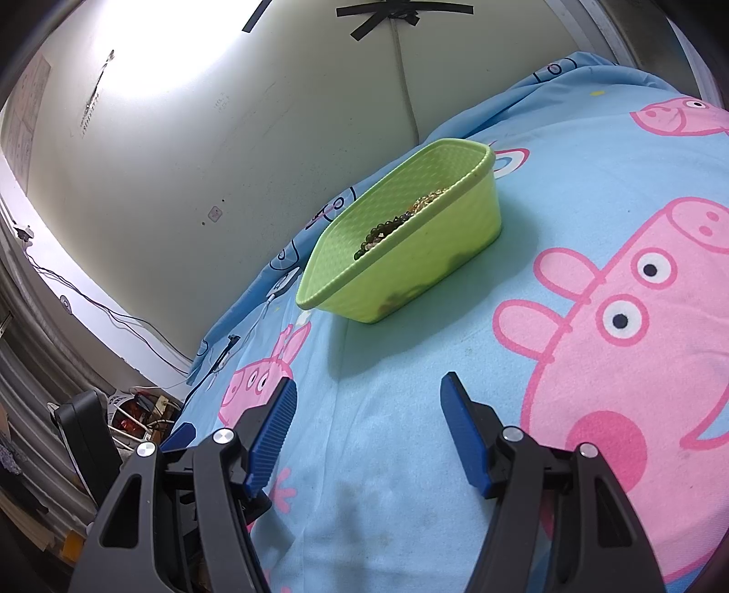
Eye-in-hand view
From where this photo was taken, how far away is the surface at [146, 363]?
0.680 meters
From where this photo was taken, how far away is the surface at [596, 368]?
0.077 meters
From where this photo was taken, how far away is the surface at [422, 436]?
0.120 meters
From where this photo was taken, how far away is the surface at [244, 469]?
0.070 meters
